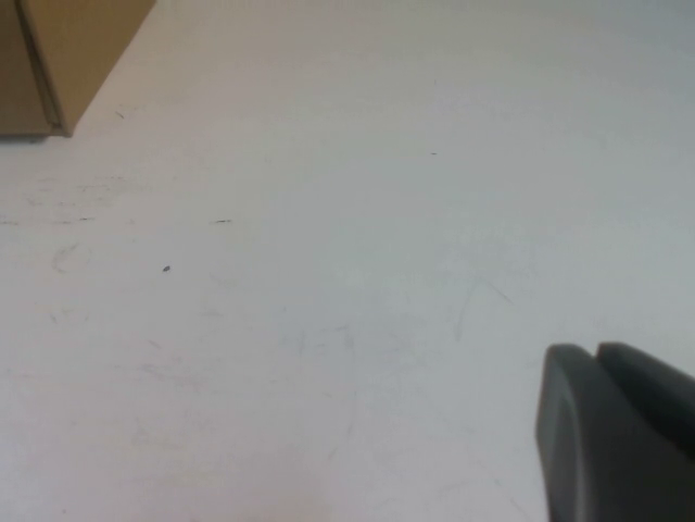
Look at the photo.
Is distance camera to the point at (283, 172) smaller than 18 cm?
no
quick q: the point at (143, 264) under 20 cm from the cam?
no
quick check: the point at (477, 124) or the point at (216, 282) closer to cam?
Looking at the point at (477, 124) and the point at (216, 282), the camera sits closer to the point at (216, 282).
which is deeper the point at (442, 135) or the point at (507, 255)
From the camera's viewpoint, the farther of the point at (442, 135) and the point at (507, 255) is the point at (442, 135).
